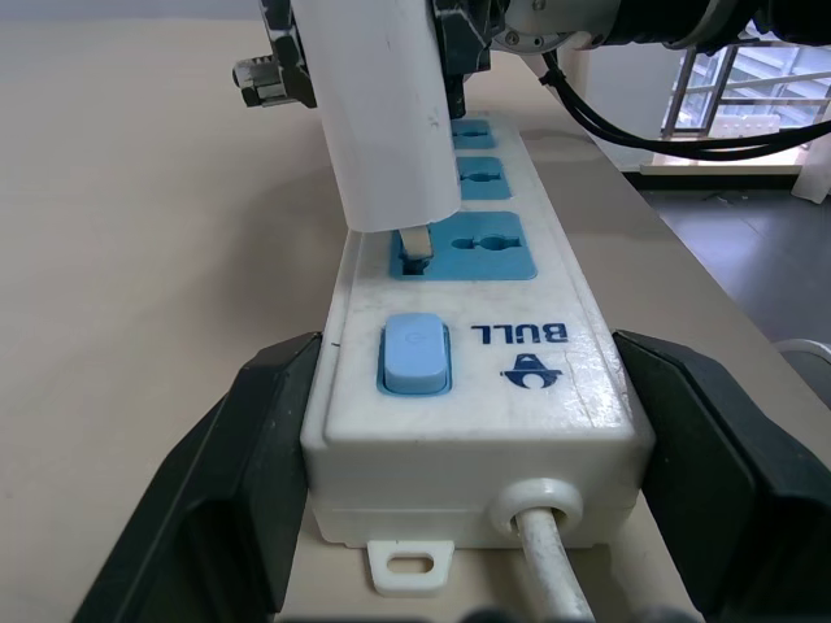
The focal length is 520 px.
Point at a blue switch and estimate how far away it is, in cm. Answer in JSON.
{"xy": [413, 347], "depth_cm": 9.1}
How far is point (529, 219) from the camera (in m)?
0.138
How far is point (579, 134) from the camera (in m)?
0.285
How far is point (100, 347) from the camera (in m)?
0.140
